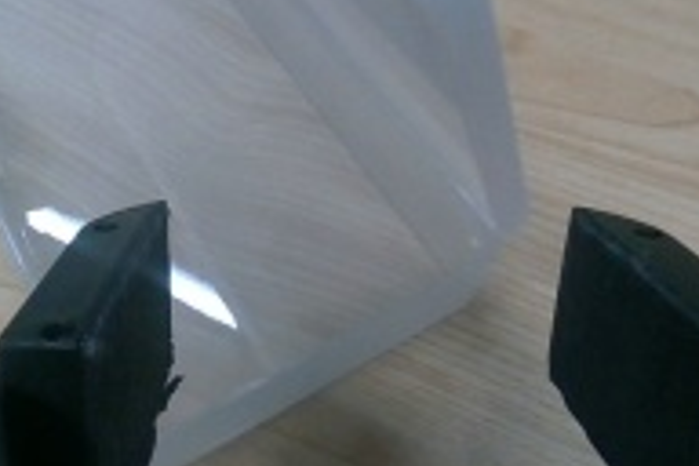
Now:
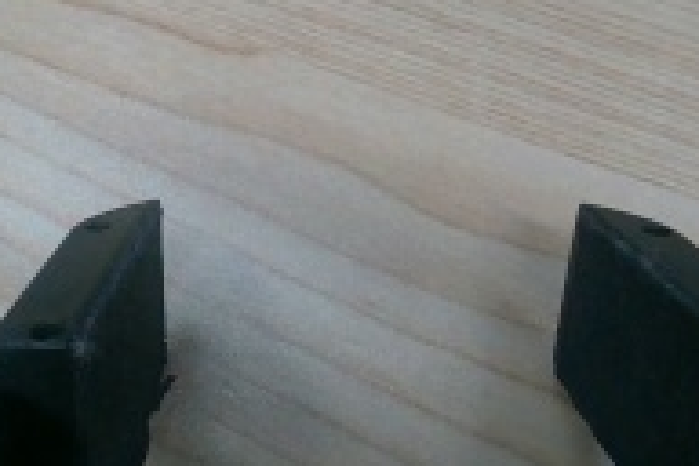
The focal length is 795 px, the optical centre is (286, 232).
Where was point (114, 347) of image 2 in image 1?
on the gripper
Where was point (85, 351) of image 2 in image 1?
on the gripper
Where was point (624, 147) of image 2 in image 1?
out of view
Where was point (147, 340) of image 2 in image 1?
on the gripper
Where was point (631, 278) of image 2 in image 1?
on the gripper
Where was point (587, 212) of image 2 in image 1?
on the gripper
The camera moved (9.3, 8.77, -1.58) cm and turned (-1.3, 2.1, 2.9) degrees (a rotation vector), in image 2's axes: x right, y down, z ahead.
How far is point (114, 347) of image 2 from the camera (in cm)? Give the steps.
Same point in image 1: it moves with the camera, so can't triangulate
Depth by eye ≈ 7.4 cm
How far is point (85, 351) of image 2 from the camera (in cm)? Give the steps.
Same point in image 1: it moves with the camera, so can't triangulate
Depth by eye ≈ 6.6 cm
